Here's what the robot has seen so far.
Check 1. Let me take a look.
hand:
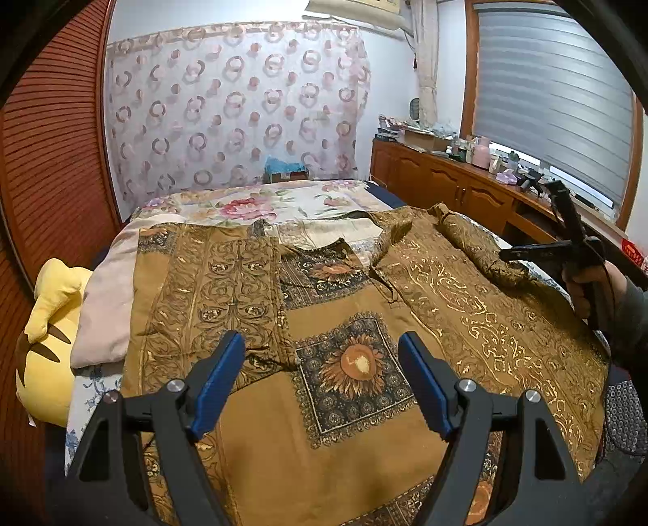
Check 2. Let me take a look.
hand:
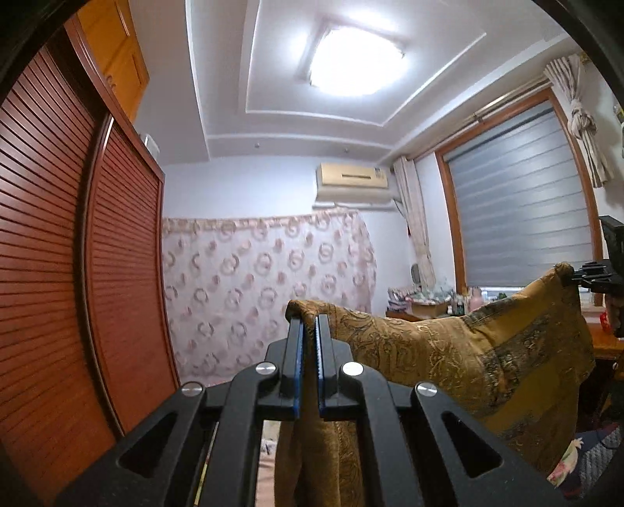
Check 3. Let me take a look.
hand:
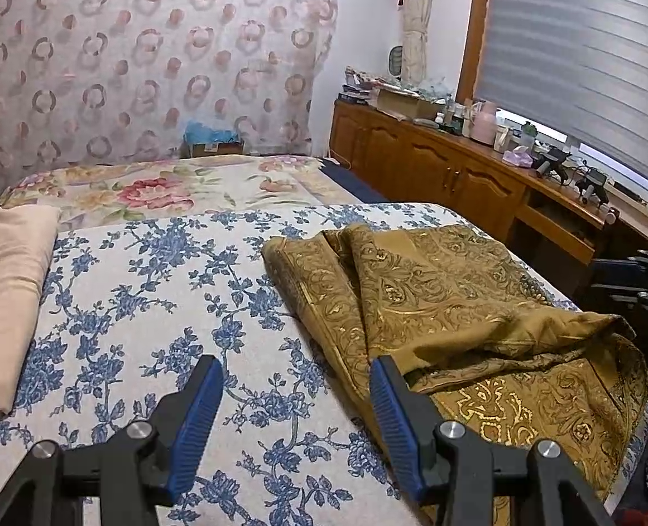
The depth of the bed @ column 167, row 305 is 262 millimetres.
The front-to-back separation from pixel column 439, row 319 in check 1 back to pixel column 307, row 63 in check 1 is 1302 millimetres.
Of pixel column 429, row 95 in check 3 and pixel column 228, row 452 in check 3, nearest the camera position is pixel column 228, row 452 in check 3.
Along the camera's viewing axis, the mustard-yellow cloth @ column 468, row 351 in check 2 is 138 millimetres out.
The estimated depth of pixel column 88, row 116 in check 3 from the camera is 1483 millimetres.
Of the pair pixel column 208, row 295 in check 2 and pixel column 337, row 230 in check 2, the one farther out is pixel column 337, row 230 in check 2.
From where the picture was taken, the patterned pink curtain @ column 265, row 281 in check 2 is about 2232 millimetres away.
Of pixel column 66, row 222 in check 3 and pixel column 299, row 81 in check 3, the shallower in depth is pixel column 66, row 222 in check 3.
